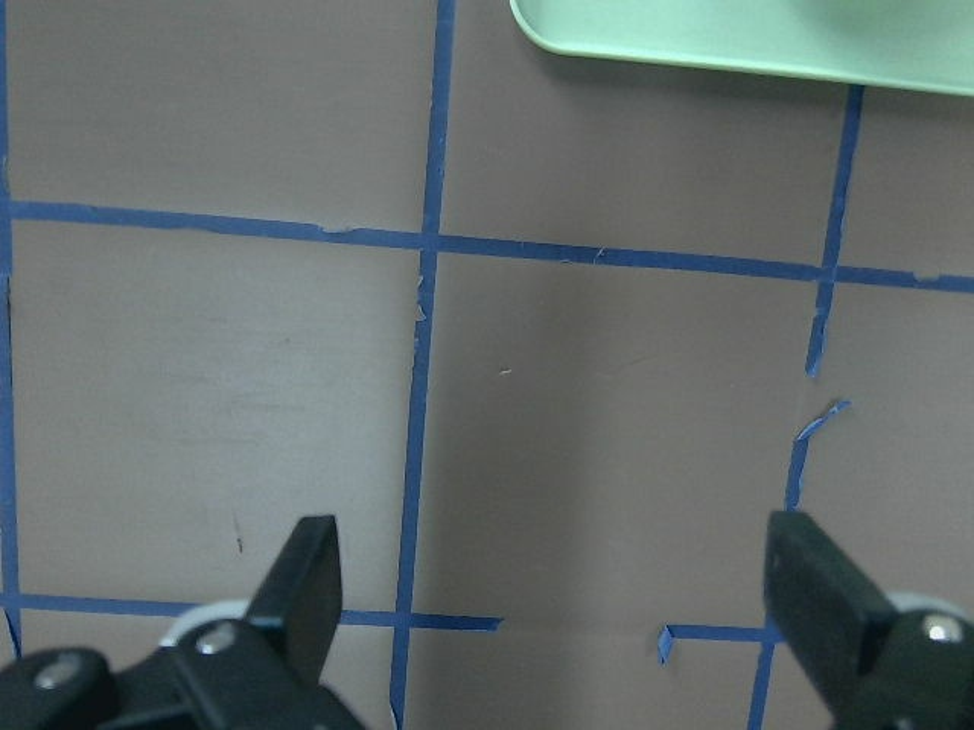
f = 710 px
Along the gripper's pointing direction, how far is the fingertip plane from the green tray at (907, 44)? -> 293 millimetres
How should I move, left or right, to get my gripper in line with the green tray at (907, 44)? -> Right
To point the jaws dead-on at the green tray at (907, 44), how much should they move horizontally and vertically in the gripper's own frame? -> Right 217 millimetres, then up 166 millimetres
